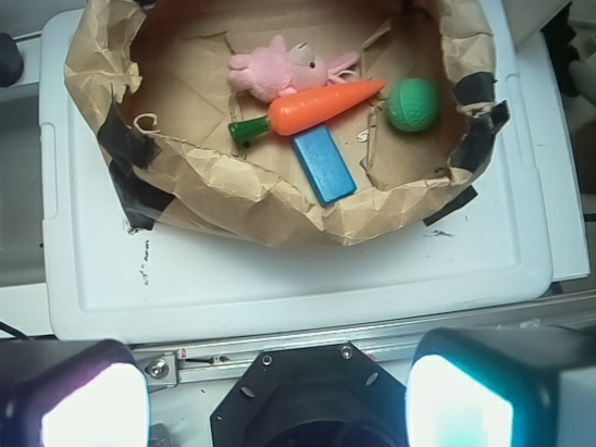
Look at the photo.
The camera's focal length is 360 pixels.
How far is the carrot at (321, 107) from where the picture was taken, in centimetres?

27.7

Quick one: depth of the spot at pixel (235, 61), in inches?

10.8

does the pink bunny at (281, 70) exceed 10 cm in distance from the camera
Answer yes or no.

yes

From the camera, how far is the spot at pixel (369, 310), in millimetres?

288

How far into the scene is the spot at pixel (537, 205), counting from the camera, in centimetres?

30.8

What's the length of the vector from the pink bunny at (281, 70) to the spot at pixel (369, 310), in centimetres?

20.0

